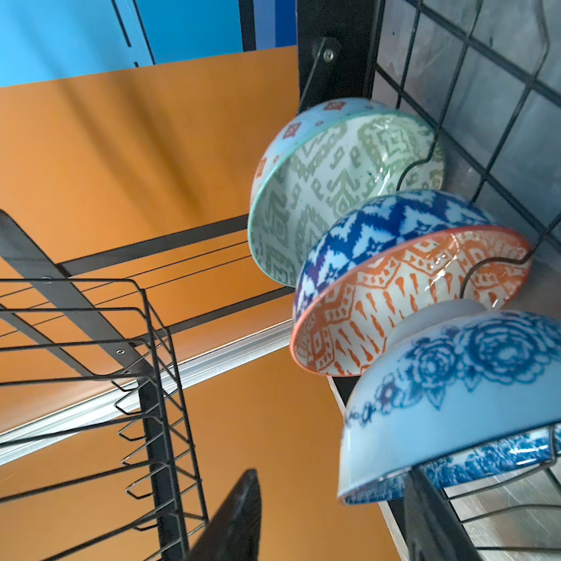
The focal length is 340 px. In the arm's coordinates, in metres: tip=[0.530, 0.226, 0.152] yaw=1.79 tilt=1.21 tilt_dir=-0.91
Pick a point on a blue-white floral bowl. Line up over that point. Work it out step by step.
Blue-white floral bowl: pixel (475, 378)
Going straight down, the gripper lands at: (382, 459)
Gap right in the picture ≈ -0.004 m
Gap up in the picture ≈ 0.018 m
Picture right, in the arm's axes = (cos(yaw), sin(yaw)) = (cos(1.79), sin(1.79)) = (-0.217, 0.976)
Picture up, in the arm's axes = (-sin(yaw), cos(yaw)) = (-0.976, -0.217)
Move = gap right · picture right + gap up · picture up = -0.004 · (-0.217, 0.976) + 0.018 · (-0.976, -0.217) = (-0.017, -0.008) m
New position = tip + move = (0.530, 0.226) + (-0.017, -0.008) = (0.513, 0.218) m
Length of the move = √((-0.017)² + (-0.008)²) = 0.019 m
Lined up before moving (within 0.02 m)? 0.019 < 0.02, so yes
